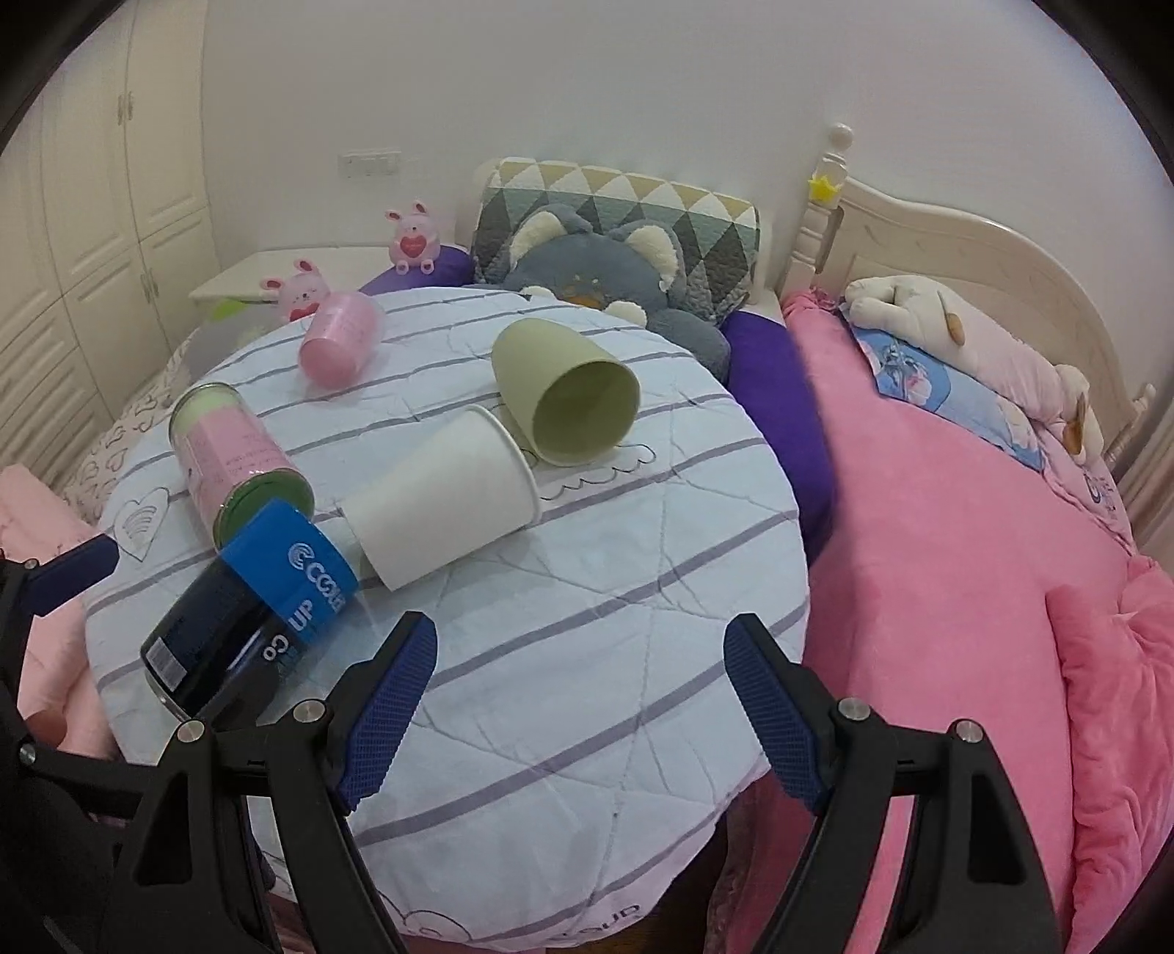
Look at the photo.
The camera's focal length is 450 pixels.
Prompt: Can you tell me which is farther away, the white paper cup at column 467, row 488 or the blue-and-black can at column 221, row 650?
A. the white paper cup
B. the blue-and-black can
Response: A

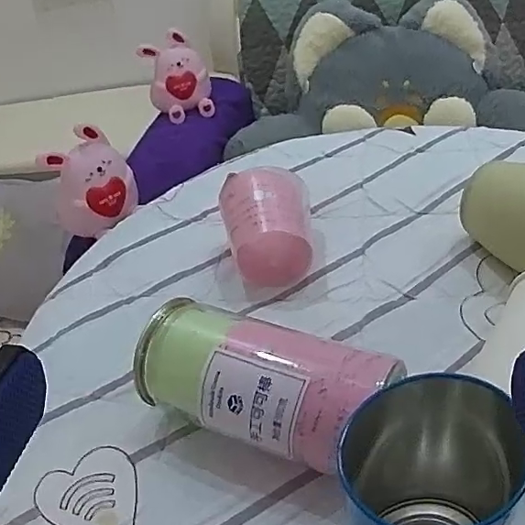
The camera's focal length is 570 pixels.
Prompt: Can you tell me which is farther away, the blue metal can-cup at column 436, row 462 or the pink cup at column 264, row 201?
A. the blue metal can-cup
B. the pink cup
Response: B

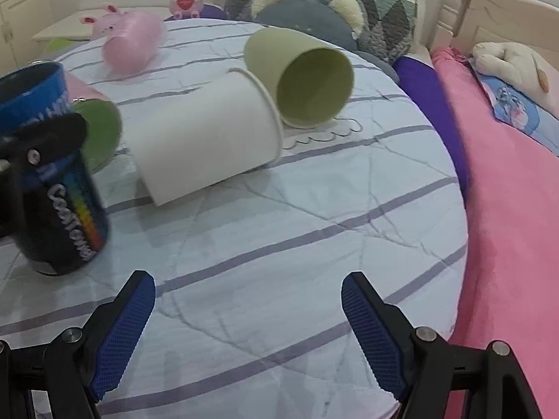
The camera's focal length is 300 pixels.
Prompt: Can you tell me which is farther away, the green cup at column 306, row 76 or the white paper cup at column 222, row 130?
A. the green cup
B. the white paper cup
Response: A

